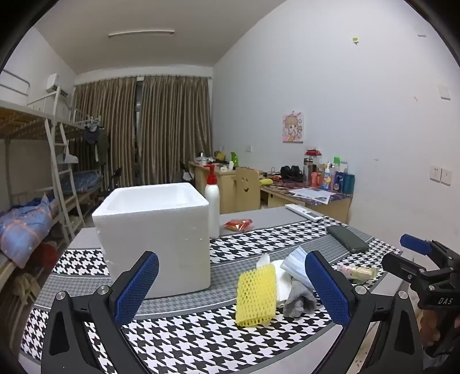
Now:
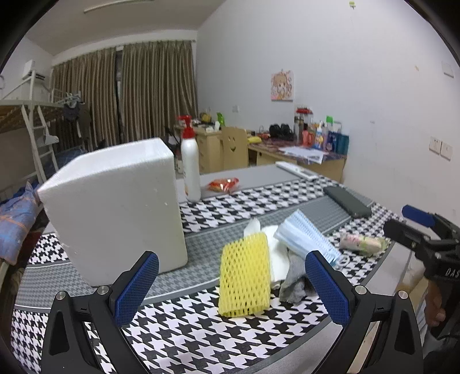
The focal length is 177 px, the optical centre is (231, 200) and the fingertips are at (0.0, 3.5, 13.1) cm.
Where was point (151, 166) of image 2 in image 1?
[193, 211]
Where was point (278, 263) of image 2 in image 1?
[283, 287]
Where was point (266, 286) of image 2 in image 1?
[273, 302]
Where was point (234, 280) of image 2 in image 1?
[249, 299]
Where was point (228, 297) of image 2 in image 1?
[243, 310]
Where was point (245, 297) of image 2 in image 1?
[257, 310]
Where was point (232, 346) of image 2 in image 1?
[245, 348]
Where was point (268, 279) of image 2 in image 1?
[275, 297]
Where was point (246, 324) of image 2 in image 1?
[256, 332]
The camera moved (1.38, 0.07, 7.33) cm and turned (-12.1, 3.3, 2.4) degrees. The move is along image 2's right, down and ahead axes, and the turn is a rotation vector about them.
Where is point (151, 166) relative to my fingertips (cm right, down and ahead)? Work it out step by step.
In image 1: (193, 211)
Lens distortion: too large to triangulate
Depth by eye ≈ 16.5 cm
Right of the camera ≈ -8.1 cm
Down from the camera ≈ -3.5 cm
Offset = (right, down, depth) - fingertips = (-8.1, -3.5, 16.5) - (0.0, 3.5, 13.1) = (-8.1, -7.0, 3.4) cm
Between the fingers? no
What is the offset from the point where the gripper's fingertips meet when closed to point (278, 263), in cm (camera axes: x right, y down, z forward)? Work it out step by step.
In image 1: (283, 287)
Lens distortion: too large to triangulate
Depth by eye ≈ 23.2 cm
Right of the camera ≈ 6.7 cm
Down from the camera ≈ 8.8 cm
Offset = (right, down, depth) - fingertips = (6.7, 8.8, 23.2) - (0.0, 3.5, 13.1) = (6.7, 5.3, 10.1) cm
Between the fingers? no
